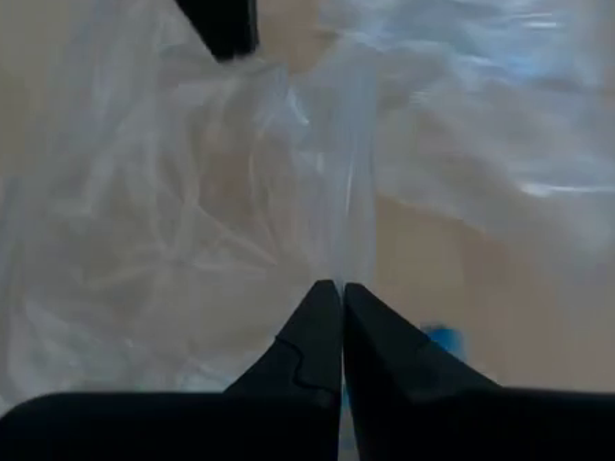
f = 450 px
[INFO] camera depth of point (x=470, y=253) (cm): 20.8
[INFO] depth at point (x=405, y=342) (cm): 7.4
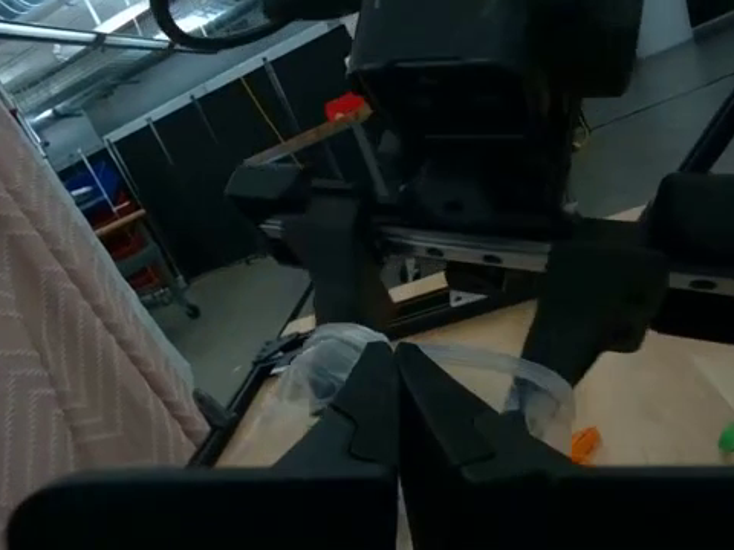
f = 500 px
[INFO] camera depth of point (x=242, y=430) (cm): 58.4
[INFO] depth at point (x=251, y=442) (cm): 54.9
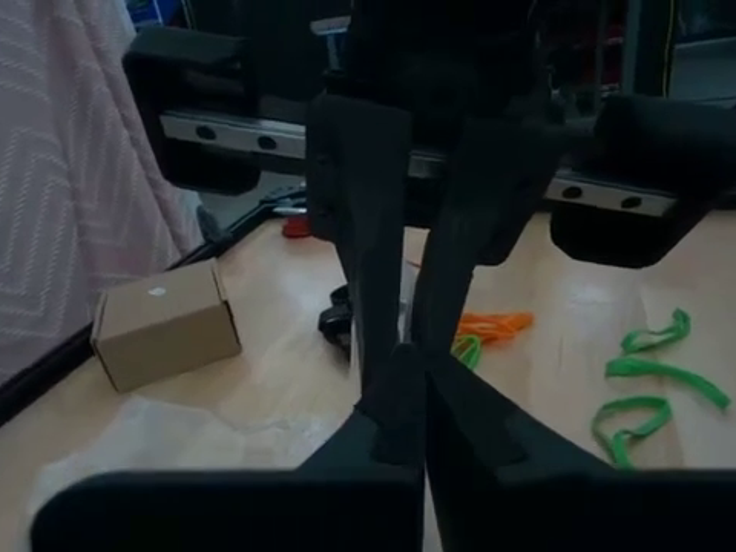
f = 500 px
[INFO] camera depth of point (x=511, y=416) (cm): 7.1
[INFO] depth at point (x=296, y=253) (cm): 60.4
